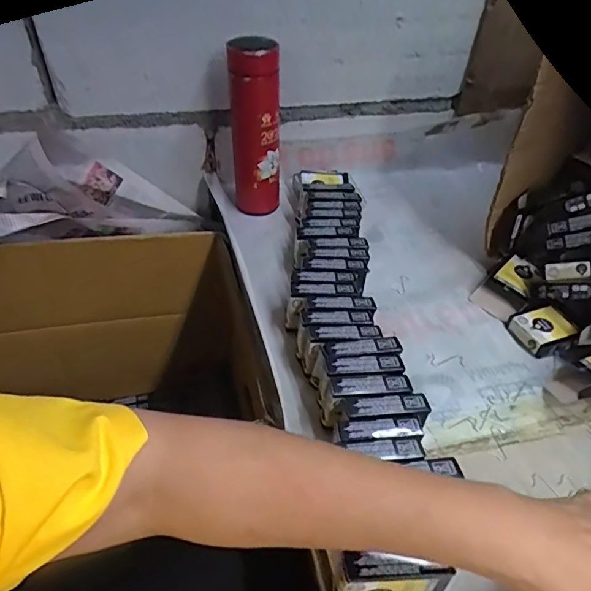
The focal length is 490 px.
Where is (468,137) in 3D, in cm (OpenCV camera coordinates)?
(30.2, -27.6, 85.1)

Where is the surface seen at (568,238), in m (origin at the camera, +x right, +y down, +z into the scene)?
(0.336, -0.070, 0.599)

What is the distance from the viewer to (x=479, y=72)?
789 millimetres

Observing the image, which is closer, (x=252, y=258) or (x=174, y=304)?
(x=252, y=258)

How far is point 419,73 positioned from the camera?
2.535ft

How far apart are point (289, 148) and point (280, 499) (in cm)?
62.2

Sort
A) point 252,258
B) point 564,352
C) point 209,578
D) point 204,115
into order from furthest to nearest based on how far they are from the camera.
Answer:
point 204,115, point 252,258, point 564,352, point 209,578

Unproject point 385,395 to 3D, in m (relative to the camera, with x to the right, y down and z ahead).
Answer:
(0.078, 0.087, 0.421)

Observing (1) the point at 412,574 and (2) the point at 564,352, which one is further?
(2) the point at 564,352

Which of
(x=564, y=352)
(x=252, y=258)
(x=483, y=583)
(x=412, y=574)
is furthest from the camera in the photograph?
(x=252, y=258)

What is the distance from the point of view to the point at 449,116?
824 mm

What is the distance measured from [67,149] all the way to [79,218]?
4.39 inches

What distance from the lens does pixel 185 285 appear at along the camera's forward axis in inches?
30.02

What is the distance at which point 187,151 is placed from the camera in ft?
2.433

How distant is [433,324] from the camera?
573 mm

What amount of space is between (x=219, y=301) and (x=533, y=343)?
47.9 cm

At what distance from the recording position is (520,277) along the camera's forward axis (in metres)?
0.615

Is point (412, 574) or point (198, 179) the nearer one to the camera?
point (412, 574)

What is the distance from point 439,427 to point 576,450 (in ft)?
0.427

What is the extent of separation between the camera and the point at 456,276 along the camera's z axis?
2.105 ft

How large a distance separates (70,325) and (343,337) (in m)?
0.480

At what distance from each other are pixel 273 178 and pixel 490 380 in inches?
15.67

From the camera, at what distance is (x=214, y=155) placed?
768mm
